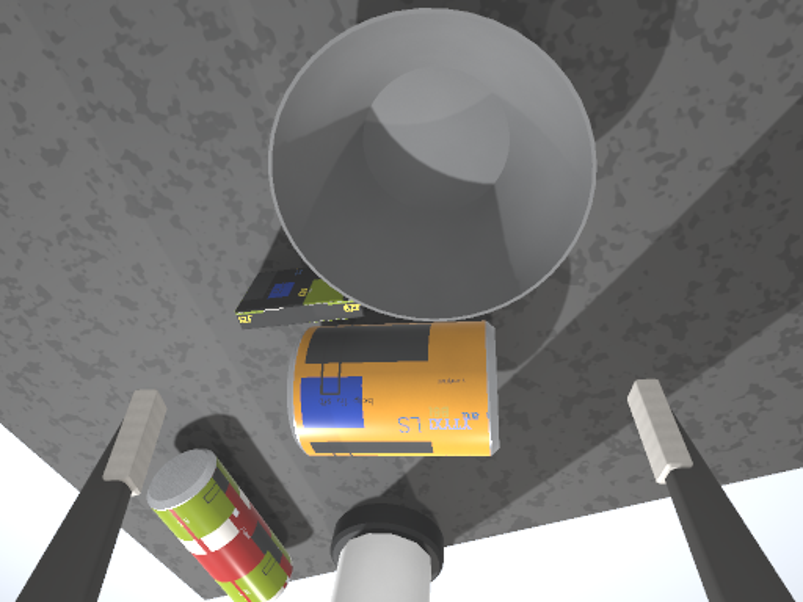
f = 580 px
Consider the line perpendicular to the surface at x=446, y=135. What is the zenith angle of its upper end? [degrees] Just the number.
0
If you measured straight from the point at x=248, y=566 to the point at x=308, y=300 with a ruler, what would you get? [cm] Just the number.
24
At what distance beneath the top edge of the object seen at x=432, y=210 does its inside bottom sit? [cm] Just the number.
6
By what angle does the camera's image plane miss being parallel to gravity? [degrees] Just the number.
56
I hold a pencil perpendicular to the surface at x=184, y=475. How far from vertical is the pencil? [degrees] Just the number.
90
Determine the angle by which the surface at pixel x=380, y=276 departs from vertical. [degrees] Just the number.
25
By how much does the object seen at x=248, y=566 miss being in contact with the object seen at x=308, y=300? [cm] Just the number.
14
